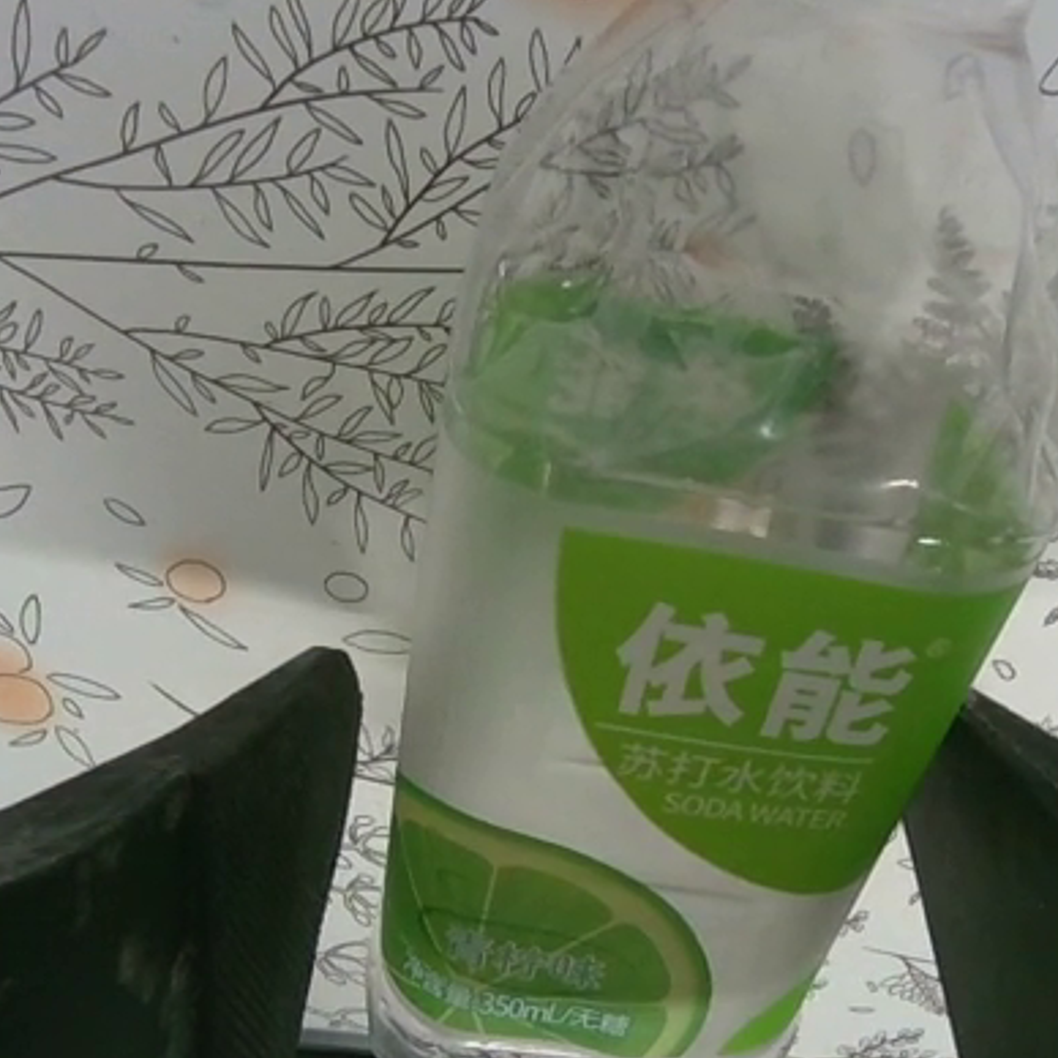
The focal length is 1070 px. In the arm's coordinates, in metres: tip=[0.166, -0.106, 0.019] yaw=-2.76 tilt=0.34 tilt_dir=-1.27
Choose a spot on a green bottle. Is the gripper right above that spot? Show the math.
Green bottle: pixel (743, 674)
Going straight down, the gripper lands at: (617, 674)
Offset right in the picture ≈ 0.011 m
Offset up in the picture ≈ 0.035 m
Picture right, in the arm's axes = (cos(yaw), sin(yaw)) = (cos(-2.76), sin(-2.76)) = (-0.928, -0.372)
Picture up, in the arm's axes = (-sin(yaw), cos(yaw)) = (0.372, -0.928)
Move = offset right × picture right + offset up × picture up = 0.011 × (-0.928, -0.372) + 0.035 × (0.372, -0.928) = (0.003, -0.037) m
Target = tip + move = (0.166, -0.106) + (0.003, -0.037) = (0.169, -0.143) m
Length of the move = √(0.003² + (-0.037)²) = 0.037 m
Lined up (within 0.02 m)? 0.037 ≥ 0.02, so no
